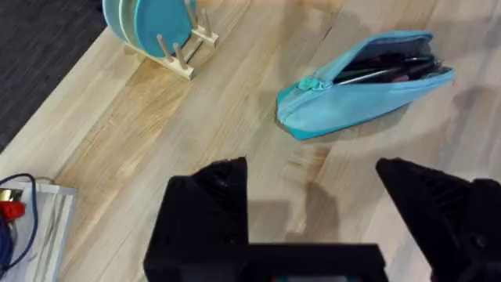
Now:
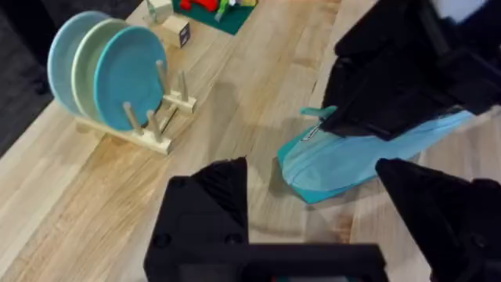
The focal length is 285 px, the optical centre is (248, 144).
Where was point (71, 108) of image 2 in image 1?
[120, 35]
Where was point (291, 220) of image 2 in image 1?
[278, 144]
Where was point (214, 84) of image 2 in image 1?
[237, 23]
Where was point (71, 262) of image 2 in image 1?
[118, 147]
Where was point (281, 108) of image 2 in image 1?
[291, 50]
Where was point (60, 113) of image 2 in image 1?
[112, 38]
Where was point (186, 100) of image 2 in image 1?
[210, 36]
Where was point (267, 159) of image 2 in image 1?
[271, 92]
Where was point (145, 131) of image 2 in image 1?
[174, 59]
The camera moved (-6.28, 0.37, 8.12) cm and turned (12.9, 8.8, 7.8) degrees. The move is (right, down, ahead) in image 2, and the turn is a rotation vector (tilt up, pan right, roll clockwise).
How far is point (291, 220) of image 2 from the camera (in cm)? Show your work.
Same point in image 1: (278, 144)
Lens distortion: small
Without the rotation = (278, 144) rotated by (-12.9, -8.8, -7.8) degrees = (238, 208)
Parallax in x = 238 − 291 = -53 px
Pixels from centre = 238 − 248 = -10 px
Depth = (focal length × move right − pixels from centre × move ahead) / parallax = (285 × (-6.28) − (-10) × 8.12) / (-53) = (-1789.8 − (-81.2)) / (-53) = -1708.6 / (-53) = 32.2 cm
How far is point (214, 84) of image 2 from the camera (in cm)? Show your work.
Same point in image 1: (237, 23)
Lens distortion: small
Without the rotation = (237, 23) rotated by (-12.9, -8.8, -7.8) degrees = (183, 97)
Parallax in x = 183 − 214 = -31 px
Pixels from centre = 183 − 248 = -65 px
Depth = (focal length × move right − pixels from centre × move ahead) / parallax = (285 × (-6.28) − (-65) × 8.12) / (-31) = (-1789.8 − (-527.8)) / (-31) = -1262 / (-31) = 40.7 cm
